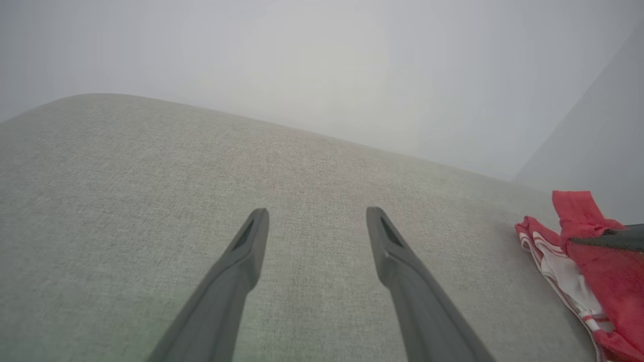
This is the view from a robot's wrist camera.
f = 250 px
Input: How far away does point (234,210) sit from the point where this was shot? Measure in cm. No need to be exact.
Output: 23 centimetres
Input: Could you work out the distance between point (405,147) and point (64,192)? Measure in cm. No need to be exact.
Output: 64 centimetres
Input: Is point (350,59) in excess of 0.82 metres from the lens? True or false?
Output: false
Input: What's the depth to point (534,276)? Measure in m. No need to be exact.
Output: 0.25 metres
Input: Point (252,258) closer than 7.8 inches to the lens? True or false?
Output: true
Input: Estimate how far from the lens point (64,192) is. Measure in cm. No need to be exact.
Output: 20 centimetres
